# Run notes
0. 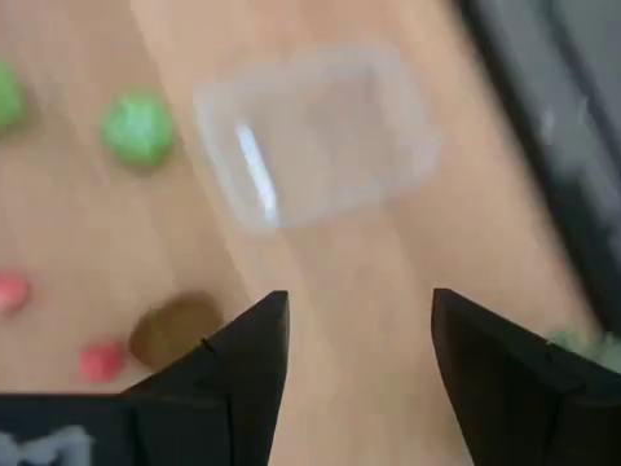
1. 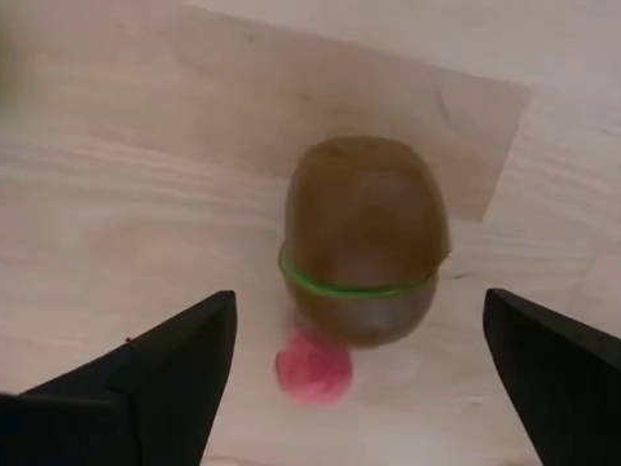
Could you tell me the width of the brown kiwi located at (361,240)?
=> about 4.7cm
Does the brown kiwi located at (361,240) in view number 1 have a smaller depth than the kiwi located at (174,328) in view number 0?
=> yep
